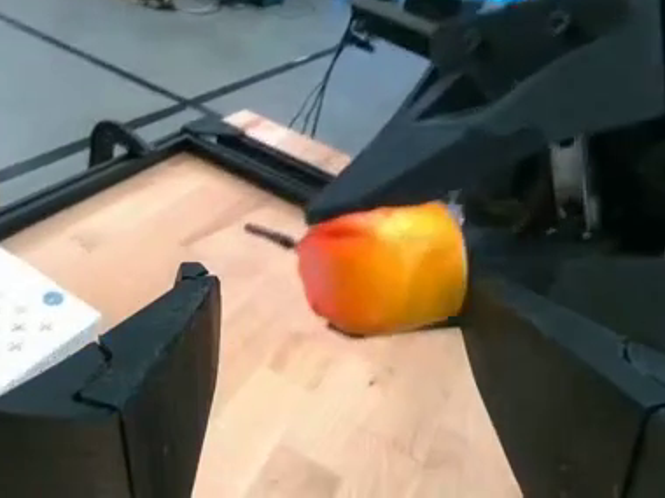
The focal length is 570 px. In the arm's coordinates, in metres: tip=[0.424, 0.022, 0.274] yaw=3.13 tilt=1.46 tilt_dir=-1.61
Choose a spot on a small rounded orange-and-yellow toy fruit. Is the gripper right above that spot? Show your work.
Small rounded orange-and-yellow toy fruit: pixel (382, 255)
Where the gripper would land: (336, 287)
Gap right in the picture ≈ 0.004 m
Gap up in the picture ≈ -0.007 m (as if seen from straight overhead; perspective puts the point's pixel above the landing spot)
Picture right, in the arm's axes = (cos(yaw), sin(yaw)) = (cos(3.13), sin(3.13)) = (-1.000, 0.012)
Picture up, in the arm's axes = (-sin(yaw), cos(yaw)) = (-0.012, -1.000)
Move = gap right · picture right + gap up · picture up = 0.004 · (-1.000, 0.012) + (-0.007) · (-0.012, -1.000) = (-0.004, 0.007) m
Goal = tip + move = (0.424, 0.022) + (-0.004, 0.007) = (0.420, 0.029) m
Length of the move = √((-0.004)² + 0.007²) = 0.008 m
Lined up (within 0.02 m)? 0.008 < 0.02, so yes
